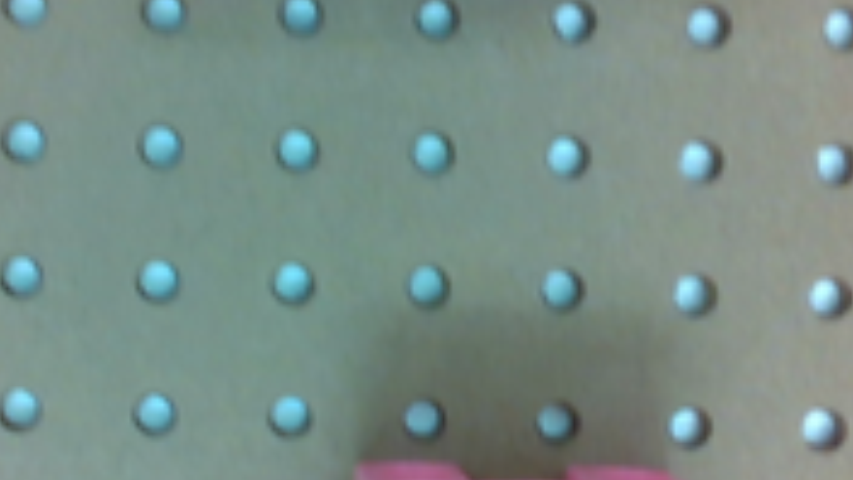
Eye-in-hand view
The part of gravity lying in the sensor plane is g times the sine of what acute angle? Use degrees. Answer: ~7 deg
